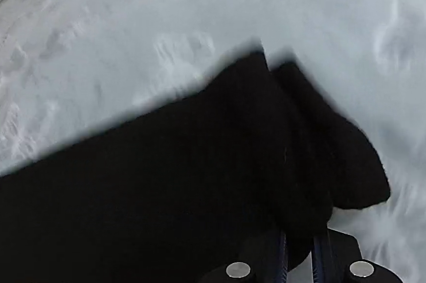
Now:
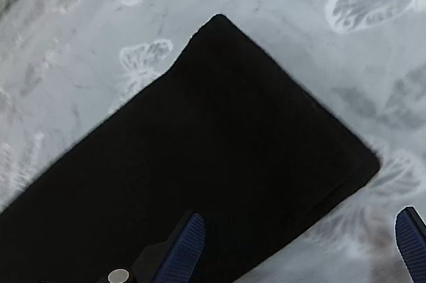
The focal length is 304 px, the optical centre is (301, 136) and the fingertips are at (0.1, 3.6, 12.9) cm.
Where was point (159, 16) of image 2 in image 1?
[201, 10]
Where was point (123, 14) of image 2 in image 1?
[163, 0]
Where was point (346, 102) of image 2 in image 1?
[383, 136]
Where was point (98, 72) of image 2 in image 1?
[128, 53]
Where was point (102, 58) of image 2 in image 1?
[135, 40]
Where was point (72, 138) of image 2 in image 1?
[91, 119]
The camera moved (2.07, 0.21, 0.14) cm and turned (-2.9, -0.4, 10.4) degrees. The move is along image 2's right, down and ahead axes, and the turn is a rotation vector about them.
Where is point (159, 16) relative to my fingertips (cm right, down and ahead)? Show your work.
Match in image 1: (201, 10)
Lens distortion: too large to triangulate
Depth: about 22.9 cm
Right of the camera: about -12.4 cm
Down from the camera: about -10.4 cm
Offset = (right, down, depth) - fingertips = (-12.4, -10.4, 22.9) - (0.1, 3.6, 12.9) = (-12.5, -14.0, 10.0) cm
Between the fingers? no
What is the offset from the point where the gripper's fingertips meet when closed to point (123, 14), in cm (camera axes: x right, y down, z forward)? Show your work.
Match in image 1: (163, 0)
Lens distortion: too large to triangulate
Depth: about 24.7 cm
Right of the camera: about -17.7 cm
Down from the camera: about -12.1 cm
Offset = (right, down, depth) - fingertips = (-17.7, -12.1, 24.7) - (0.1, 3.6, 12.9) = (-17.8, -15.7, 11.8) cm
Between the fingers? no
